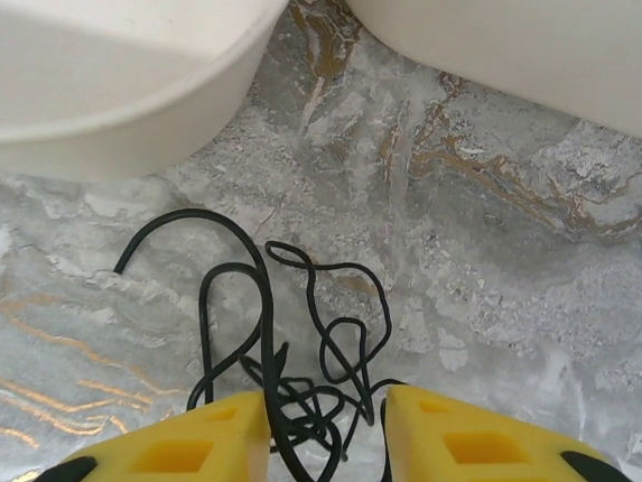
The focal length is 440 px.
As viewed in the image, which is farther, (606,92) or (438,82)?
(438,82)

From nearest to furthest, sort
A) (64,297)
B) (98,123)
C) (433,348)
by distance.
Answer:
1. (98,123)
2. (64,297)
3. (433,348)

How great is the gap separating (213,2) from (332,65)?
4.4cm

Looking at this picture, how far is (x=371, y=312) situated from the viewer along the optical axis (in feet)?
0.505

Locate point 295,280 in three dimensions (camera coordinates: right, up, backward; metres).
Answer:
(-0.009, -0.013, -0.148)

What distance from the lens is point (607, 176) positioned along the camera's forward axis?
182 mm

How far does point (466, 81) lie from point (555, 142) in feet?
0.149

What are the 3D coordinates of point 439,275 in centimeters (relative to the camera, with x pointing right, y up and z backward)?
(4.4, -1.3, -16.1)

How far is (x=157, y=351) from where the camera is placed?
136mm

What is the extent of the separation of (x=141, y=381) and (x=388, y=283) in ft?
0.286

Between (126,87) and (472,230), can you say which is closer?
(126,87)

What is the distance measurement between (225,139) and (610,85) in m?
0.125

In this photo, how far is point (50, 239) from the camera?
13.1 centimetres

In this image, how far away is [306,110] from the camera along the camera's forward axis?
0.500ft

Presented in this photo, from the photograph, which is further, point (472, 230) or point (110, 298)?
point (472, 230)

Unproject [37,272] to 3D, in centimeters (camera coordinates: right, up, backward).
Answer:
(-8.4, -1.0, -13.0)

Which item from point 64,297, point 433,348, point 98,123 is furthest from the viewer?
point 433,348

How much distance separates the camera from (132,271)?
0.136 meters

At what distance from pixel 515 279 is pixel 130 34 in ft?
0.525

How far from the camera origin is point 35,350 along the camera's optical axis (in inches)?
5.05

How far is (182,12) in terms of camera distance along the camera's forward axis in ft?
0.458

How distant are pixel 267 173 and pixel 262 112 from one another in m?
0.021

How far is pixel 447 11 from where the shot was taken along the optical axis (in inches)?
4.71
